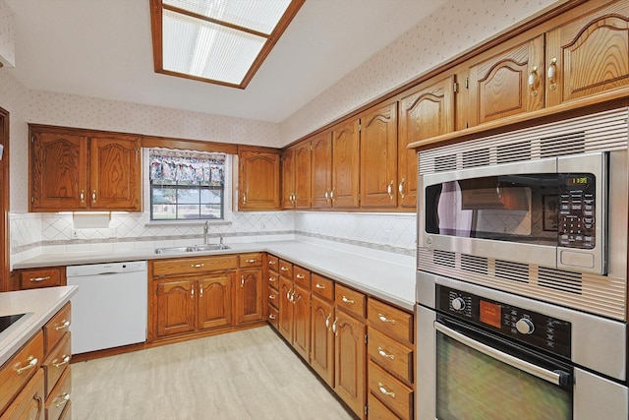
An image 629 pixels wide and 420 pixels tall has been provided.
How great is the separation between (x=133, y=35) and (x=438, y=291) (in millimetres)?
2453

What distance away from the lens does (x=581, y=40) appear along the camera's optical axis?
1186 mm

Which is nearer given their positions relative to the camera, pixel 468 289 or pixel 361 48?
pixel 468 289

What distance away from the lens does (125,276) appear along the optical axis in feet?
10.2

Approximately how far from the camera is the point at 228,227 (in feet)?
13.6

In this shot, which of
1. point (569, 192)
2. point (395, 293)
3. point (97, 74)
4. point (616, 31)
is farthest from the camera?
point (97, 74)

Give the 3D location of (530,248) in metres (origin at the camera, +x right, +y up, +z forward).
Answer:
(0.71, -0.13, 1.01)

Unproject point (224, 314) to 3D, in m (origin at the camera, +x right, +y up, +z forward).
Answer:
(-1.04, -1.20, 3.54)

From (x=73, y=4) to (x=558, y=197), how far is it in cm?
255

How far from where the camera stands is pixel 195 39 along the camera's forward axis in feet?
6.66

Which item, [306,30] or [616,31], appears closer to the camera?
[616,31]

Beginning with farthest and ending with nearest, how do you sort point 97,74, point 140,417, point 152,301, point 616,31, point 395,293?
point 152,301
point 97,74
point 140,417
point 395,293
point 616,31

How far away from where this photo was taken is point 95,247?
343cm

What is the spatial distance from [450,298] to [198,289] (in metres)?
2.85

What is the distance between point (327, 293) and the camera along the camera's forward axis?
234 centimetres

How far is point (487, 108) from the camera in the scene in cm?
154

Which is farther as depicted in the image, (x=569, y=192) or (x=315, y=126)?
(x=315, y=126)

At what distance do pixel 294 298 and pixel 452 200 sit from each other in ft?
6.58

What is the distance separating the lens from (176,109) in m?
3.67

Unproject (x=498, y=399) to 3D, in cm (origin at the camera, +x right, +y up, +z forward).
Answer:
(69, -71, 115)

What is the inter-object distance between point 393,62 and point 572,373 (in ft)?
6.42

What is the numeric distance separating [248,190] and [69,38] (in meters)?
2.28

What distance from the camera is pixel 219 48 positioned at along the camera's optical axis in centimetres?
216
